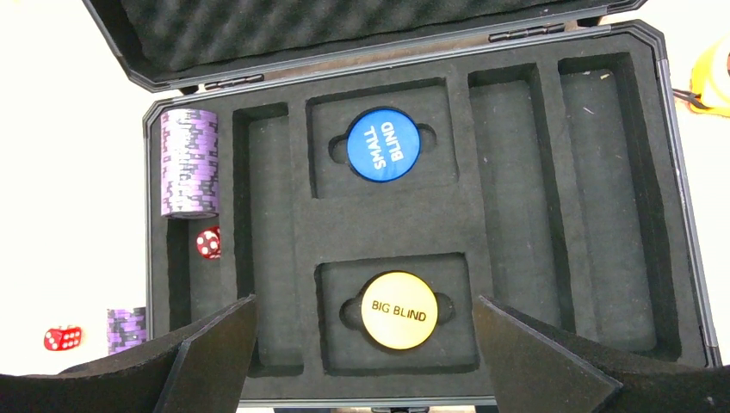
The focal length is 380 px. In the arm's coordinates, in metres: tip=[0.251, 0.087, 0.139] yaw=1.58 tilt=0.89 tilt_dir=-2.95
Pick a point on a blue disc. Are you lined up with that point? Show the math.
Blue disc: at (384, 139)
Where the gripper would land if lowered straight down: (398, 287)
Error right in the picture ≈ -0.007 m
Error up in the picture ≈ 0.096 m
Picture right, in the arm's axes = (cos(yaw), sin(yaw)) = (cos(1.58), sin(1.58)) = (-0.009, 1.000)
Picture up, in the arm's axes = (-sin(yaw), cos(yaw)) = (-1.000, -0.009)
Move = error right × picture right + error up × picture up = -0.007 × (-0.009, 1.000) + 0.096 × (-1.000, -0.009) = (-0.096, -0.008) m
New position = tip + move = (0.251, 0.087) + (-0.096, -0.008) = (0.155, 0.079) m
Length of the move = √((-0.096)² + (-0.008)²) = 0.096 m
Lined up (within 0.02 m)? 0.096 ≥ 0.02, so no
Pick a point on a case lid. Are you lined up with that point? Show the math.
Case lid: at (183, 43)
Where the gripper would land if lowered straight down: (398, 287)
Error right in the picture ≈ -0.139 m
Error up in the picture ≈ 0.164 m
Picture right, in the arm's axes = (cos(yaw), sin(yaw)) = (cos(1.58), sin(1.58)) = (-0.009, 1.000)
Picture up, in the arm's axes = (-sin(yaw), cos(yaw)) = (-1.000, -0.009)
Move = error right × picture right + error up × picture up = -0.139 × (-0.009, 1.000) + 0.164 × (-1.000, -0.009) = (-0.163, -0.140) m
New position = tip + move = (0.251, 0.087) + (-0.163, -0.140) = (0.088, -0.053) m
Length of the move = √((-0.163)² + (-0.140)²) = 0.215 m
Lined up (within 0.02 m)? 0.215 ≥ 0.02, so no
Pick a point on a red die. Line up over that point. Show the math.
Red die: at (62, 339)
Where the gripper would land if lowered straight down: (398, 287)
Error right in the picture ≈ -0.278 m
Error up in the picture ≈ -0.046 m
Picture right, in the arm's axes = (cos(yaw), sin(yaw)) = (cos(1.58), sin(1.58)) = (-0.009, 1.000)
Picture up, in the arm's axes = (-sin(yaw), cos(yaw)) = (-1.000, -0.009)
Move = error right × picture right + error up × picture up = -0.278 × (-0.009, 1.000) + (-0.046) × (-1.000, -0.009) = (0.049, -0.278) m
New position = tip + move = (0.251, 0.087) + (0.049, -0.278) = (0.300, -0.191) m
Length of the move = √(0.049² + (-0.278)²) = 0.282 m
Already lined up (within 0.02 m)? 0.282 ≥ 0.02, so no
